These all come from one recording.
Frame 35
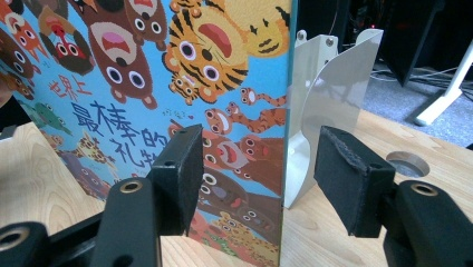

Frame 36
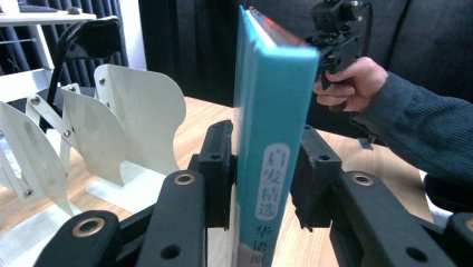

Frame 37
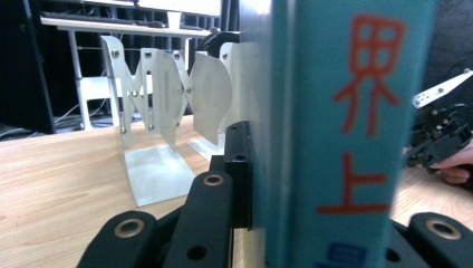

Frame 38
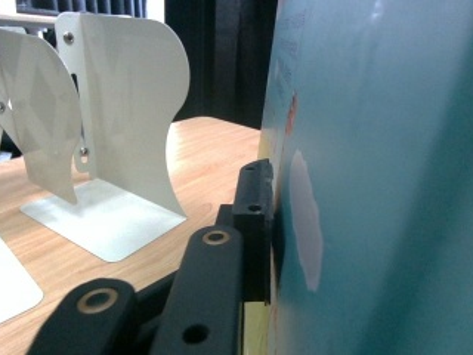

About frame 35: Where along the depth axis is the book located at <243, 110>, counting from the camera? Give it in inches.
5.1 inches, roughly.
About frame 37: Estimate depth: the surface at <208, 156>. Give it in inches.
It's 15.5 inches away.
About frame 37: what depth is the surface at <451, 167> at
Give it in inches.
It's 14.8 inches away.
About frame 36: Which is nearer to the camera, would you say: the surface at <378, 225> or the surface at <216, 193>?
The surface at <378, 225> is closer.
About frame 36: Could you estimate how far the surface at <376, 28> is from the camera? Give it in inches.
I'd estimate 43.5 inches.
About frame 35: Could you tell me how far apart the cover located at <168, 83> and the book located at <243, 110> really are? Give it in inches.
roughly 1.9 inches
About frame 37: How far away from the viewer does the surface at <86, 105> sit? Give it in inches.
Close to 63.5 inches.
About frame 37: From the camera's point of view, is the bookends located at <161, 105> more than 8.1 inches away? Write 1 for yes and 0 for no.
1
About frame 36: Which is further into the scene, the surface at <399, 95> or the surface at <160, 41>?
The farther one is the surface at <160, 41>.
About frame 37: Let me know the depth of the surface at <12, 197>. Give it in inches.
The depth is 10.4 inches.
